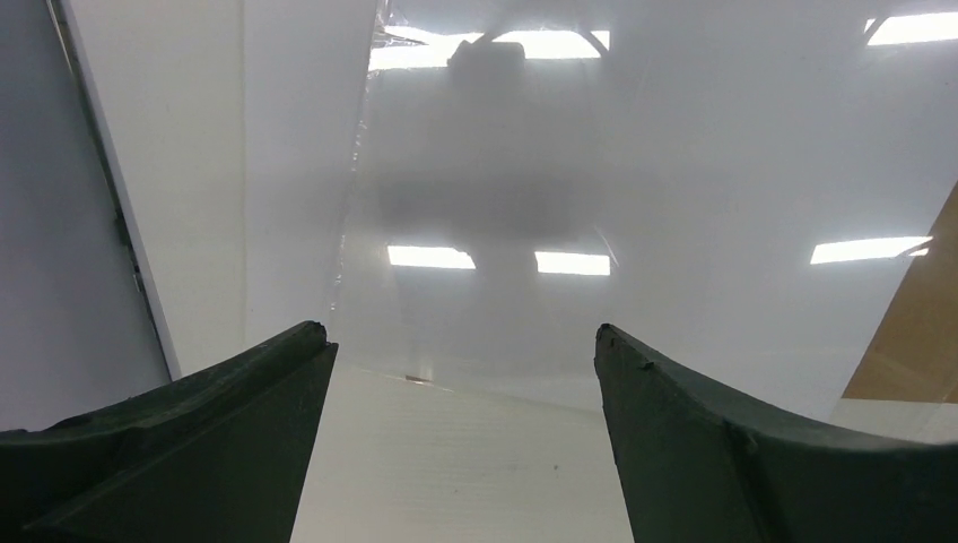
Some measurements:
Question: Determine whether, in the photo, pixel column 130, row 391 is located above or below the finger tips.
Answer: Pixel column 130, row 391 appears below the finger tips in the photo.

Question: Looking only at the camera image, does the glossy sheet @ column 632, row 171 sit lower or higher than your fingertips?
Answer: The glossy sheet @ column 632, row 171 is higher in the camera image.

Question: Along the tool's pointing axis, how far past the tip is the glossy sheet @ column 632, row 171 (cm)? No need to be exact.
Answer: Ignoring sideways offset, the glossy sheet @ column 632, row 171 is ahead of the fingertips along the tool axis by 9 cm.

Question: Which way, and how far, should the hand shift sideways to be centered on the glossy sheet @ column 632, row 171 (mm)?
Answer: Seen from the wrist camera, the glossy sheet @ column 632, row 171 is offset from the fingertips by 71 mm to the right.

